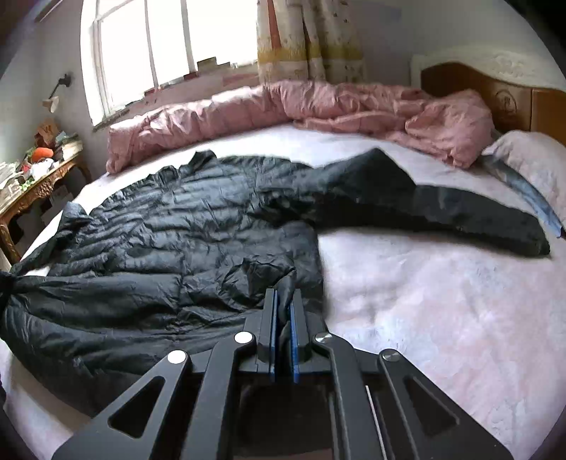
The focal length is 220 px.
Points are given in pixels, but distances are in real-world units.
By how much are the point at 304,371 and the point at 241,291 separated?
142mm

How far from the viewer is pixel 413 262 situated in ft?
0.680

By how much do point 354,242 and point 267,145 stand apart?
1.586 feet

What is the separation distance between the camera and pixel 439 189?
0.973 ft

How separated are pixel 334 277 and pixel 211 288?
12.2 cm

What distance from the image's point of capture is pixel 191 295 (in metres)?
0.199

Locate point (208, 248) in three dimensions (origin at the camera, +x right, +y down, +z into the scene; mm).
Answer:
(-90, 10, 261)

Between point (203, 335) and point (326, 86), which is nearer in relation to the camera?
point (203, 335)

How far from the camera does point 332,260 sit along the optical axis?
22.9cm

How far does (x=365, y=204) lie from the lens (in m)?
0.254

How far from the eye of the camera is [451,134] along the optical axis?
0.409 metres

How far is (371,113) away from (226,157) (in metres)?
0.479

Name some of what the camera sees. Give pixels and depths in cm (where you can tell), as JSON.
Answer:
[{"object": "cluttered wooden side table", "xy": [39, 188]}, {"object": "rolled pink duvet", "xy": [283, 103], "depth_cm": 79.2}, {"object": "pale bed sheet", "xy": [425, 290], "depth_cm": 17.5}, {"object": "wooden headboard", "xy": [495, 96]}, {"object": "pillow", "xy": [531, 159]}, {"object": "large black puffer jacket", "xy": [177, 226], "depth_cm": 30.3}]

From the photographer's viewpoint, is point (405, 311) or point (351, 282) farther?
point (351, 282)

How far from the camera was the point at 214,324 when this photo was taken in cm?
17.3

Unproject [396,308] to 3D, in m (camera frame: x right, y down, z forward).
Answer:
(0.102, 0.061, 0.169)

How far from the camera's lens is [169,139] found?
0.814 m

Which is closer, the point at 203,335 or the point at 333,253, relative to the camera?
the point at 203,335
